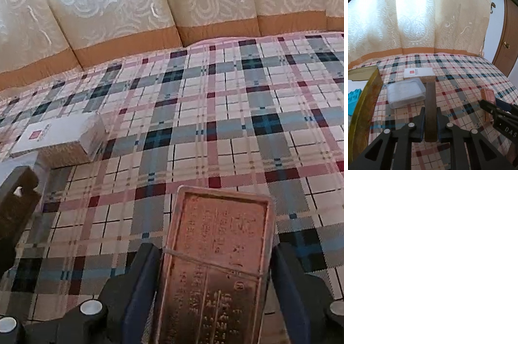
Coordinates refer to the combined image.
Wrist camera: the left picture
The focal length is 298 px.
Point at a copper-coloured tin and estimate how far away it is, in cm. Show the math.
Pixel: (211, 276)
Edges: (161, 271), (267, 286)
Span in pixels = sqrt((267 - 161)^2 + (286 - 271)^2) = 107 px
Real span: about 4.0 cm
Depth = focal length * real span / span in pixels = 298 * 4.0 / 107 = 11.1 cm
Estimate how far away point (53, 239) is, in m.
0.172
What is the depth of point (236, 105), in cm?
24.4
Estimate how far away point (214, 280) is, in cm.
10.6
